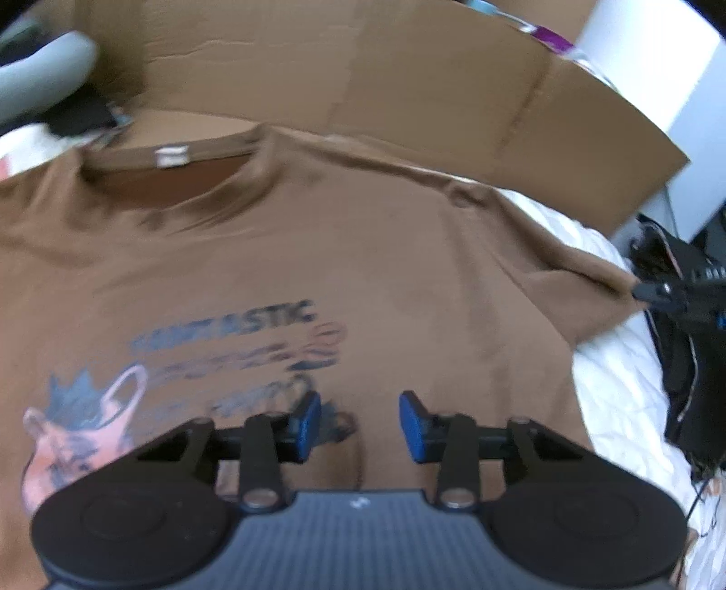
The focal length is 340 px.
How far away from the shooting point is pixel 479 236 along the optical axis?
0.28m

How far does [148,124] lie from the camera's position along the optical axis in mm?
292

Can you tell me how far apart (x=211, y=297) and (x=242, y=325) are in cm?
2.7

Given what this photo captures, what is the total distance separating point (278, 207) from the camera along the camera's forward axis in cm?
23.4

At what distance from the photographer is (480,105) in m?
0.31

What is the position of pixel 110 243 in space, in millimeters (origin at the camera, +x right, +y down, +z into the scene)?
(-170, -53, 178)

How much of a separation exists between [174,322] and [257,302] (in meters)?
0.05

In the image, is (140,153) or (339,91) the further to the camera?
(339,91)

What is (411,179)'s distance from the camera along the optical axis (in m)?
0.31

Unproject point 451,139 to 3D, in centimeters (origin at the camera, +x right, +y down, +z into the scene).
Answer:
(10.6, -21.8, 35.1)

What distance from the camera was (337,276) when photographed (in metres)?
0.22

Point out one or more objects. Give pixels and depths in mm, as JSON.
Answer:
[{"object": "brown T-shirt", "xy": [345, 254], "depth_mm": 228}, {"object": "flattened cardboard sheet", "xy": [363, 68], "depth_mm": 295}, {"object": "white bedding", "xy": [626, 390], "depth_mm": 245}]

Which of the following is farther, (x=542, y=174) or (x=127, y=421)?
(x=542, y=174)

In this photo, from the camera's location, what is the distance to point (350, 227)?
0.802 feet

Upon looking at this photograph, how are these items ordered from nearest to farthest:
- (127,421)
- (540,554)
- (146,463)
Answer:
(540,554) < (146,463) < (127,421)

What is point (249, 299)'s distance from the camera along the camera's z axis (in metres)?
0.19

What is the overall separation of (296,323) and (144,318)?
0.300 feet

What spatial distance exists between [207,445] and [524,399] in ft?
0.62
